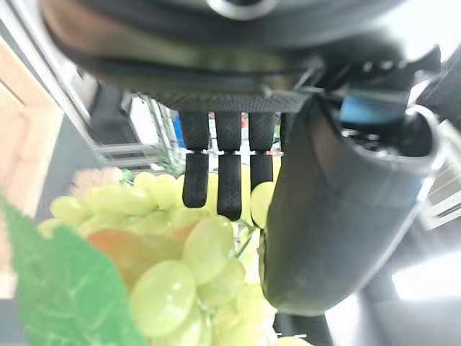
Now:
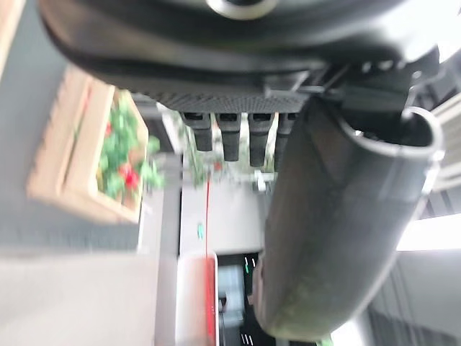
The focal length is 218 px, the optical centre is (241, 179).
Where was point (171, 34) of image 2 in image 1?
on the gripper
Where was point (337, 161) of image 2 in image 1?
on the gripper
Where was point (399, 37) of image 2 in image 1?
on the gripper
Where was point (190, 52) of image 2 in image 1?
on the gripper
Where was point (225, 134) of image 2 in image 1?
on the gripper
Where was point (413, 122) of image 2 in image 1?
on the gripper
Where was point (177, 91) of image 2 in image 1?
on the gripper
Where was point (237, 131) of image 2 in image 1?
on the gripper
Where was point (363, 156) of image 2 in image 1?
on the gripper
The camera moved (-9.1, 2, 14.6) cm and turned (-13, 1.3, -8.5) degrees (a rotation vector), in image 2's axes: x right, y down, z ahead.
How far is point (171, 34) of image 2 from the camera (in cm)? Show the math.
Match in image 1: it moves with the camera, so can't triangulate
Depth ~ 4.4 cm
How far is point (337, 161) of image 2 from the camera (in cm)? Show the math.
Match in image 1: it moves with the camera, so can't triangulate
Depth ~ 5.5 cm
